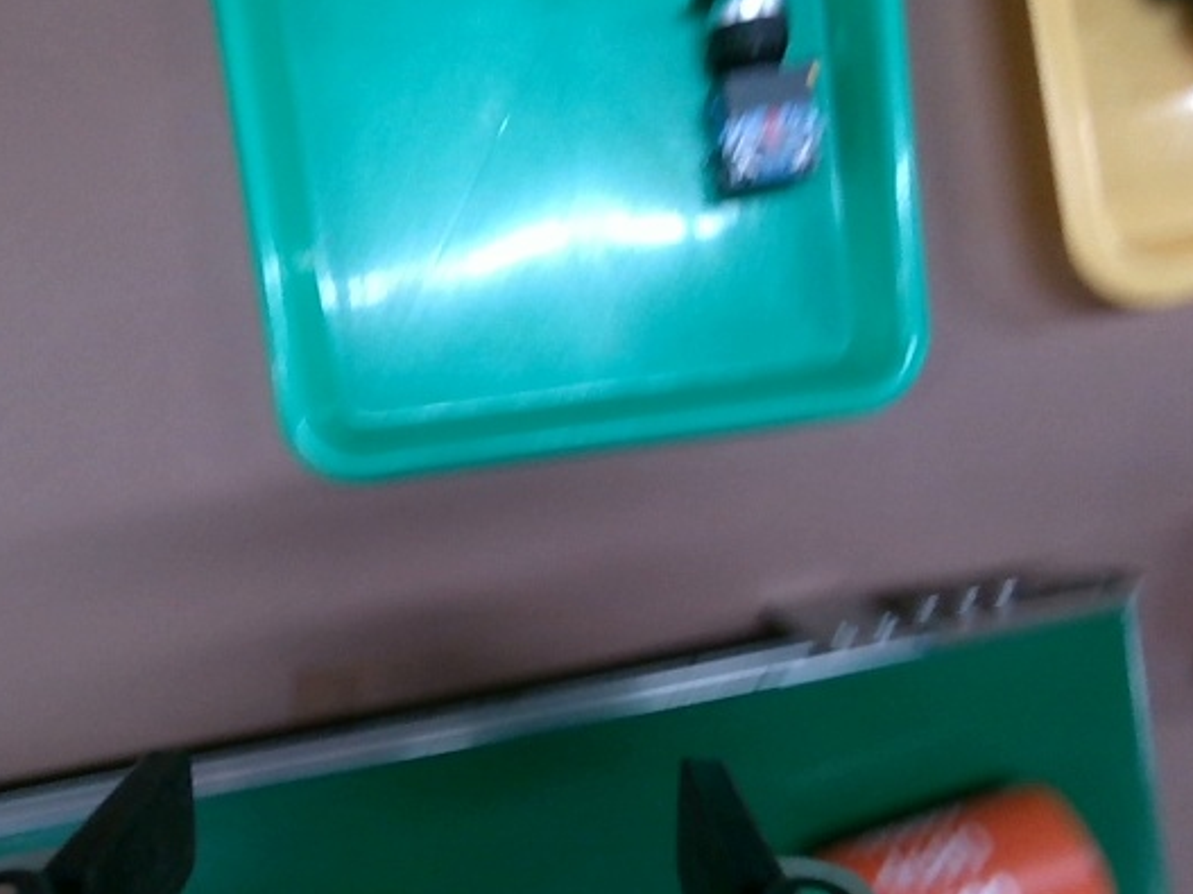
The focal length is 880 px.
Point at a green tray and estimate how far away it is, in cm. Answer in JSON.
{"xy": [508, 274], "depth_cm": 35.3}
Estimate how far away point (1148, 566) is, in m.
0.370
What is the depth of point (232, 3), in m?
0.315
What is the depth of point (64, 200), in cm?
34.8
